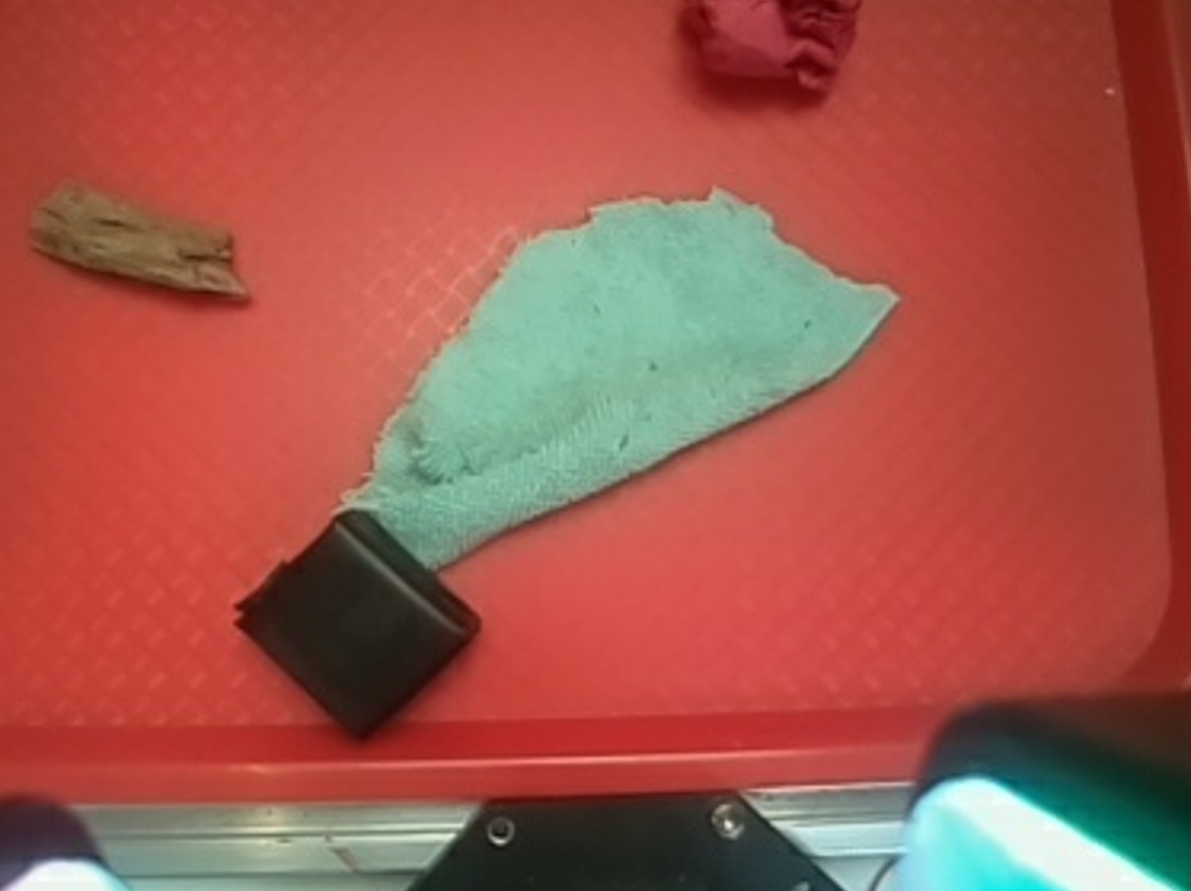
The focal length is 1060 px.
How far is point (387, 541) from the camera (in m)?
0.28
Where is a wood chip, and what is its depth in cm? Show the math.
Position in the image: (142, 244)
Opposite edges: (33, 212), (240, 278)
Size in the image = √((240 - 33)² + (278 - 212)²) = 217 px
True size ≈ 6.2 cm
Distance = focal length × true size / size in the image = 1060 × 6.2 / 217 = 30.3 cm
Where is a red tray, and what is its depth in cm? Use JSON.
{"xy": [522, 742], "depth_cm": 28.2}
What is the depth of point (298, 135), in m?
0.30
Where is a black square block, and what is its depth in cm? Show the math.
Position in the image: (356, 621)
Opposite edges: (294, 557), (425, 688)
Size in the image = √((425 - 294)² + (688 - 557)²) = 185 px
True size ≈ 4.7 cm
Distance = focal length × true size / size in the image = 1060 × 4.7 / 185 = 26.9 cm
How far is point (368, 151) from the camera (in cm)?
30.0
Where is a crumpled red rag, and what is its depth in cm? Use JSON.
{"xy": [777, 1], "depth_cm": 28.6}
